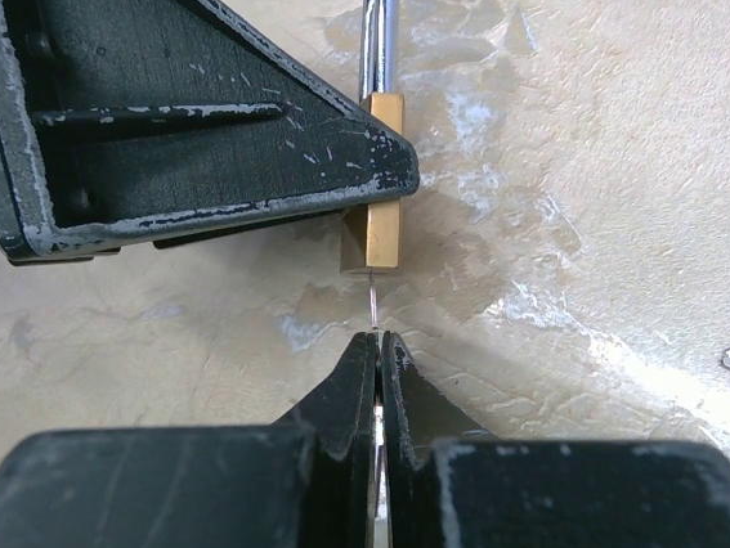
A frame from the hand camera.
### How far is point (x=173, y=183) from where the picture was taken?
109 millimetres

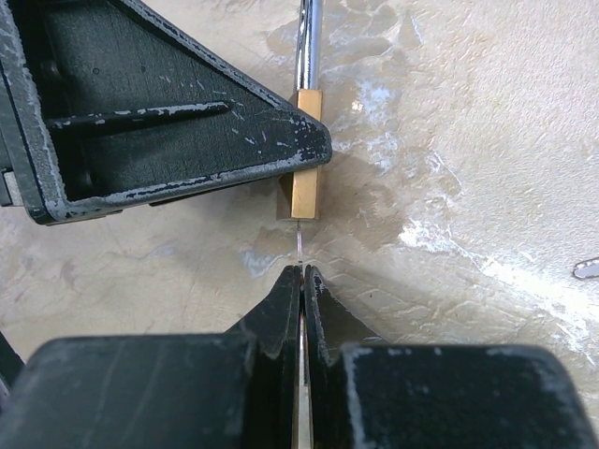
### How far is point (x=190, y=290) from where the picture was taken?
203 millimetres

